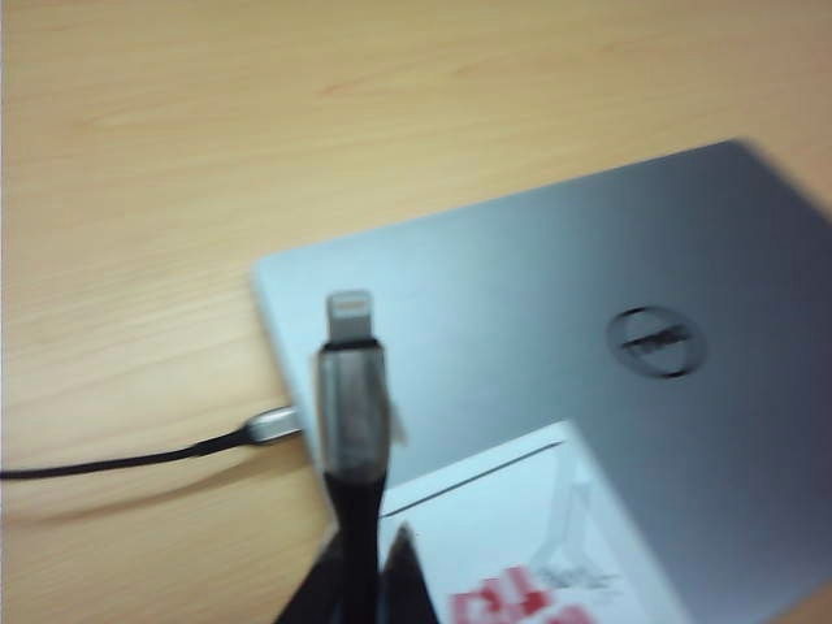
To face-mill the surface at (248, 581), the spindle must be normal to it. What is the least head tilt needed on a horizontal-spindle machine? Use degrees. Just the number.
90
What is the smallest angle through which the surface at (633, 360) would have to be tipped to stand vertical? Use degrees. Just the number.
89
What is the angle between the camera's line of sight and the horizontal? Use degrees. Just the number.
51
